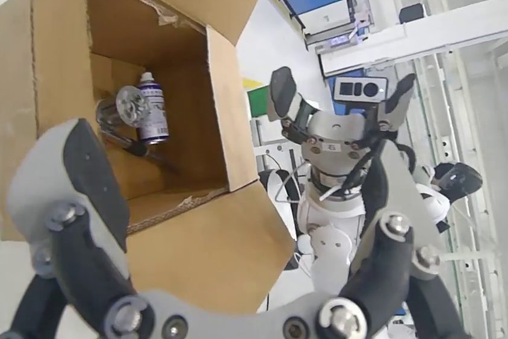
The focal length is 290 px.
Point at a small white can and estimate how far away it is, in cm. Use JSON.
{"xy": [153, 130], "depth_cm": 44.4}
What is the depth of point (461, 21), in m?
4.426
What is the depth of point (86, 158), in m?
0.093
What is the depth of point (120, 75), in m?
0.452
